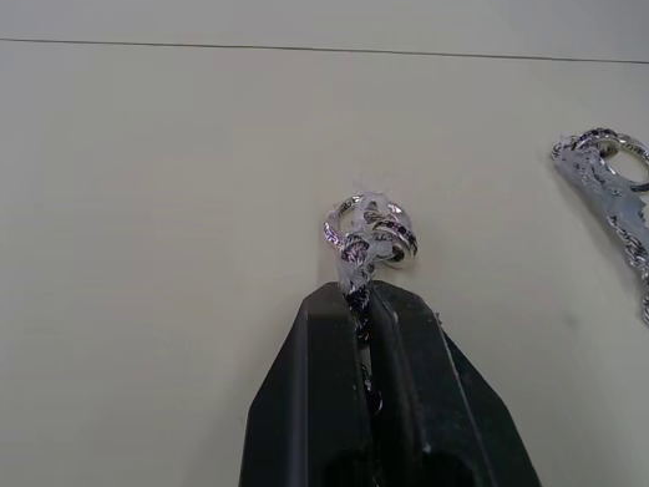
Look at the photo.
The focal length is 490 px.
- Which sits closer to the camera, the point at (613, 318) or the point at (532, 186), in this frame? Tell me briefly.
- That's the point at (613, 318).
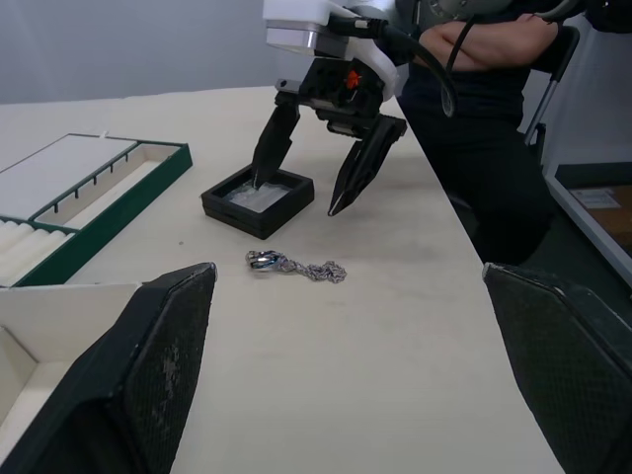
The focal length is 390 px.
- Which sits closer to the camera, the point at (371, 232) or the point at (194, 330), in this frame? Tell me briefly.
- That's the point at (194, 330).
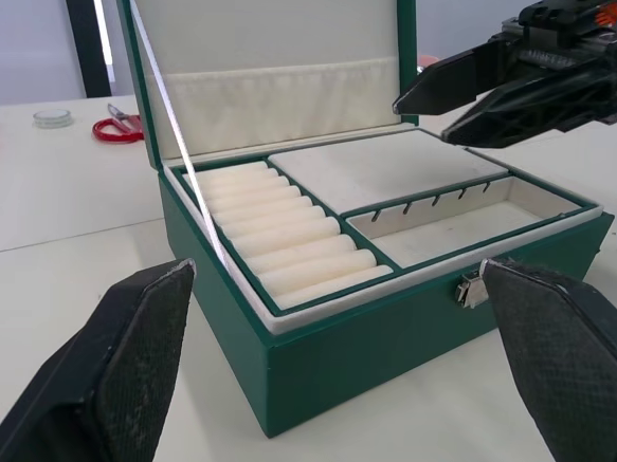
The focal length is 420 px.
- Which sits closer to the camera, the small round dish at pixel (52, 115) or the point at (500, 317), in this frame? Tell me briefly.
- That's the point at (500, 317).
